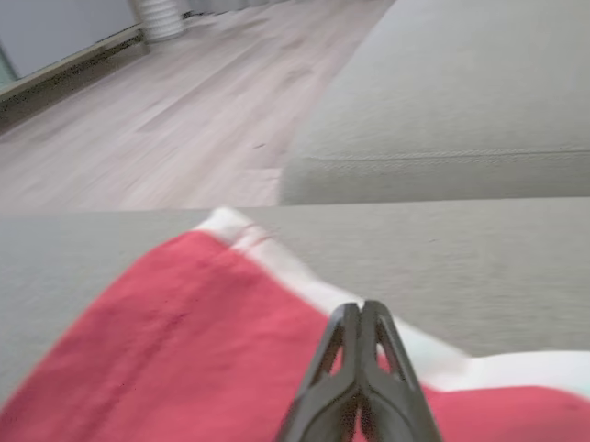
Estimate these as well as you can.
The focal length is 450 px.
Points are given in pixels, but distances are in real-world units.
How far are pixel (438, 105) and pixel (479, 325) from each other? Reply in plain English. -> Approximately 31.2 cm.
From the viewpoint of this shot, is pixel (272, 65) under 90 cm away? -> no
From this vantage point, how far off is pixel (139, 51)? Reply in plain English. -> Around 302.1 cm.
Which one is more in the foreground, pixel (438, 105) or pixel (381, 277)? Reply in plain English. -> The nearer one is pixel (381, 277).
does the camera sit more than 90 cm from pixel (105, 129) -> yes
So how far away from us is pixel (479, 325) in this picture? Reply in plain English. -> 16.7 cm, roughly.
is pixel (129, 227) closer than 19 cm to the camera -> no
